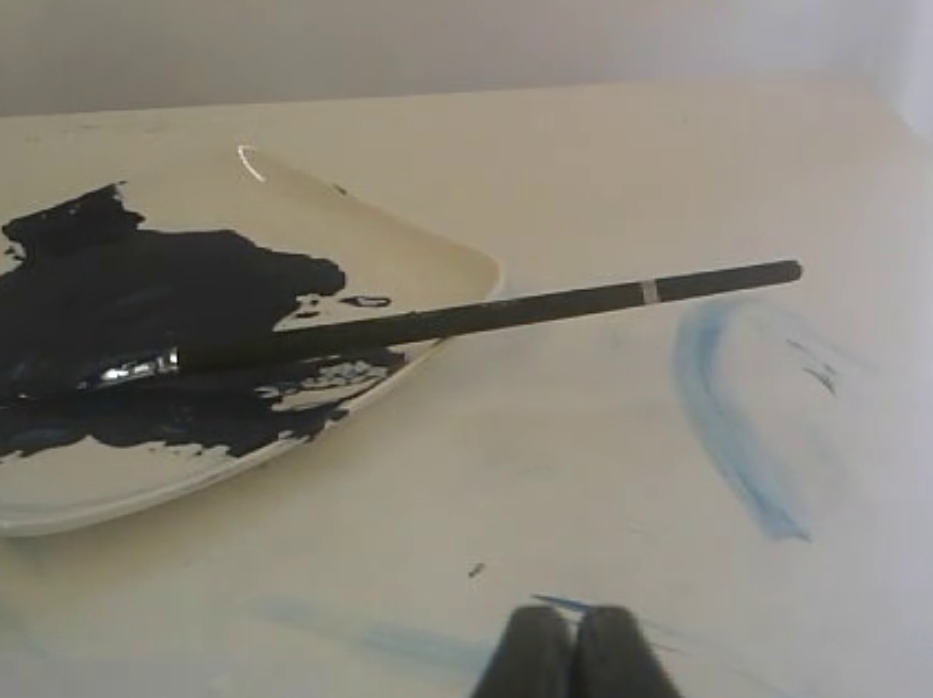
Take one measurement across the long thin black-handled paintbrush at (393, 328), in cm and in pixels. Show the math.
Actual span ≈ 33.3 cm
Endpoints: (10, 386), (799, 268)
Apparent span = √((799 − 10)² + (386 − 268)²) = 798 px
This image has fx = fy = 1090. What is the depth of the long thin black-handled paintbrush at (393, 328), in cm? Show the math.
Distance from the camera = focal length × actual span / apparent span = 1090 × 33.3 / 798 = 45.5 cm
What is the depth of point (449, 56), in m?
0.743
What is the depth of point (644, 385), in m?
0.429
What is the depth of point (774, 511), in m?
0.366
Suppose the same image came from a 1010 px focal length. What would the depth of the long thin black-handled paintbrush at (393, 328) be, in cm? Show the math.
Distance from the camera = focal length × actual span / apparent span = 1010 × 33.3 / 798 = 42.1 cm
